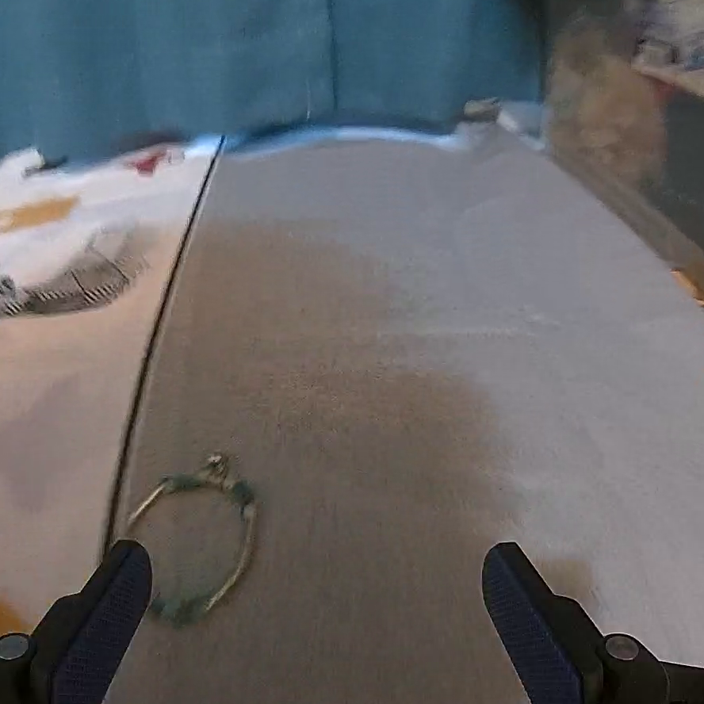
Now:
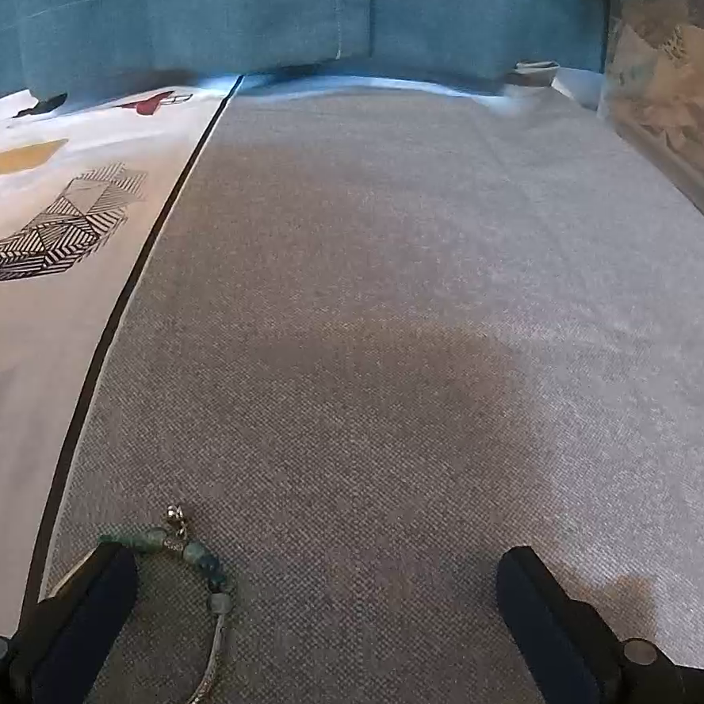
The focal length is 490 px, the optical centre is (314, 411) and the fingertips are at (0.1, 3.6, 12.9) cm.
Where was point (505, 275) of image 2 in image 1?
[458, 285]
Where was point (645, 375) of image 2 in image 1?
[579, 355]
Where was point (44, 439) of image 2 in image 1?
[109, 422]
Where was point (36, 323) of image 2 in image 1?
[86, 344]
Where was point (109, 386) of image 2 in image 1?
[155, 384]
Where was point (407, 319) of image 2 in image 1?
[375, 324]
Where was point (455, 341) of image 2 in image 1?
[415, 339]
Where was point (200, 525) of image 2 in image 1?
[232, 467]
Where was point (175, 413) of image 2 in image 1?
[206, 398]
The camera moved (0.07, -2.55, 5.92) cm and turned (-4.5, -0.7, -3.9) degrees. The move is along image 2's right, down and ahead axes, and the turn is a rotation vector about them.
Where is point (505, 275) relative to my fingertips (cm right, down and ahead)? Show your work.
Same point in image 1: (458, 285)
Lens distortion: too large to triangulate
Depth by eye ≈ 19.1 cm
Right of the camera ≈ 8.1 cm
Down from the camera ≈ -5.8 cm
Offset = (right, down, depth) − fingertips = (8.1, -5.8, 19.1) − (0.1, 3.6, 12.9) = (8.0, -9.4, 6.2) cm
Would the fingertips close on that exact spot? no
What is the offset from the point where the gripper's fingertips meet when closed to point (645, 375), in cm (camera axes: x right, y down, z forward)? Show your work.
Same point in image 1: (579, 355)
Lens distortion: too large to triangulate
Depth by eye ≈ 15.6 cm
Right of the camera ≈ 12.7 cm
Down from the camera ≈ -1.4 cm
Offset = (right, down, depth) − fingertips = (12.7, -1.4, 15.6) − (0.1, 3.6, 12.9) = (12.6, -5.0, 2.7) cm
Would the fingertips close on that exact spot? no
